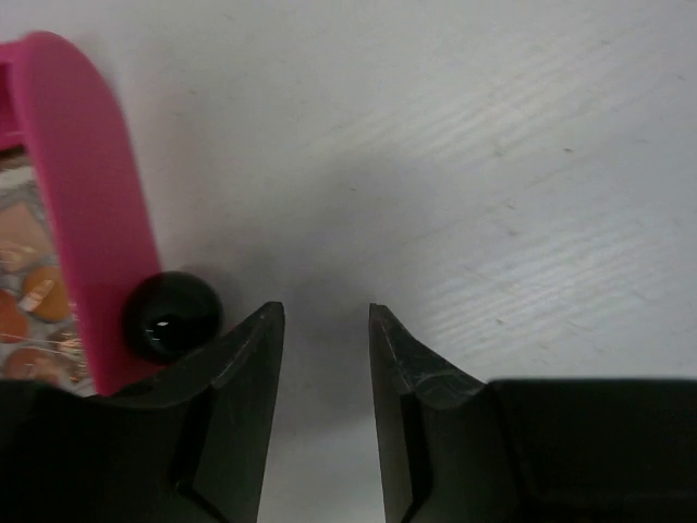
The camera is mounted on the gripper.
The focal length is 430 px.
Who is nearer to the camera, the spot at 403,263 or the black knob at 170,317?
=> The black knob at 170,317.
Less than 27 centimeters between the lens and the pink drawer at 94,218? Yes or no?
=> Yes.
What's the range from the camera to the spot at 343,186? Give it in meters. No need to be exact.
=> Roughly 0.15 meters.
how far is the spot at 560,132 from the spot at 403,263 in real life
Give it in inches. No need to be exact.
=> Roughly 3 inches.
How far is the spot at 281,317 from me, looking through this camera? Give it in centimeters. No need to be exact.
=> Roughly 15 centimeters.
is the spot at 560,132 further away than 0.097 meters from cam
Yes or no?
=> Yes.
